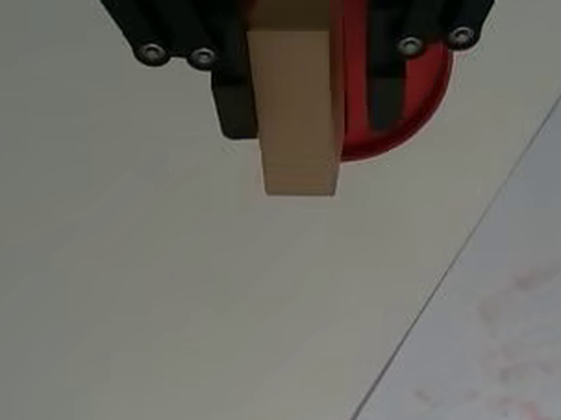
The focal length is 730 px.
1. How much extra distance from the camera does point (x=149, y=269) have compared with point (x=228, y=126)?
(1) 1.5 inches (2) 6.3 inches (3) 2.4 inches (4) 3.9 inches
(4) 3.9 inches
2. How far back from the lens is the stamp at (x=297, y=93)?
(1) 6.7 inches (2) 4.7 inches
(1) 6.7 inches
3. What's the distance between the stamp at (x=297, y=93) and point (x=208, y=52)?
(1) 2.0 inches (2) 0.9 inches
(2) 0.9 inches
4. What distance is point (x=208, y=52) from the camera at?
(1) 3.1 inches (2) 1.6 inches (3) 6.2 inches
(3) 6.2 inches
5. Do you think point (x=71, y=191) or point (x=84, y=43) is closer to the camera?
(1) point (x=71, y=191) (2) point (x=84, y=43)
(2) point (x=84, y=43)
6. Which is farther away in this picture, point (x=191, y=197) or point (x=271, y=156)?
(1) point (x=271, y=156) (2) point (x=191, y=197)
(2) point (x=191, y=197)
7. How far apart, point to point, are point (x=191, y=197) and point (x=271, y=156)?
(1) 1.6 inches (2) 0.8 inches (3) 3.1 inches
(3) 3.1 inches
